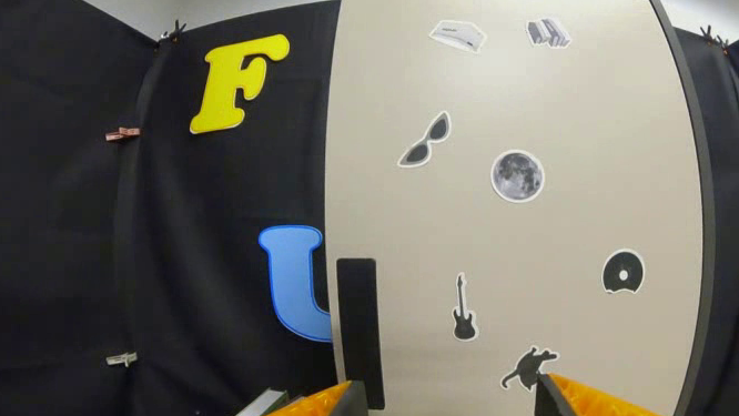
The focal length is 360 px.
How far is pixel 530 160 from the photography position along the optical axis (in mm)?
281

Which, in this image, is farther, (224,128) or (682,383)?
(224,128)

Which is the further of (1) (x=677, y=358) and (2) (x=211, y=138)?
(2) (x=211, y=138)

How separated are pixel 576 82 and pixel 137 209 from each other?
3.478 feet

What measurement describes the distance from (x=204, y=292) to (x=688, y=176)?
0.967 m

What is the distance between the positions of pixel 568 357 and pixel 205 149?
3.170ft

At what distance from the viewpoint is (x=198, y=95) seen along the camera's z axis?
37.69 inches

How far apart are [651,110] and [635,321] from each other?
0.238m

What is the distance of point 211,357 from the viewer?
81.5 cm

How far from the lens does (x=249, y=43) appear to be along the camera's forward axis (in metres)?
0.966

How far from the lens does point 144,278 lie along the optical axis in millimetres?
854

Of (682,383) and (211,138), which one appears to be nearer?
(682,383)

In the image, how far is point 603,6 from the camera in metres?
0.280

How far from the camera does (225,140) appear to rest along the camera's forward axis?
2.993 ft

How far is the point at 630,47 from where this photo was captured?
27.2 cm

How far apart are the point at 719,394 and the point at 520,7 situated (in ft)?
4.307

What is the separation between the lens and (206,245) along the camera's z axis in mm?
867

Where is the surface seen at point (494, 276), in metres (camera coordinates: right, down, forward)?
(0.100, 0.064, 0.277)

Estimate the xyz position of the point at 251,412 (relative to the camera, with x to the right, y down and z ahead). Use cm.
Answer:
(-21.8, 37.5, 49.4)

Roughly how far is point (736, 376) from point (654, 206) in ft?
3.407

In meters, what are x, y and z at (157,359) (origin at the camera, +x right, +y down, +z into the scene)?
(-0.631, 0.460, 0.816)
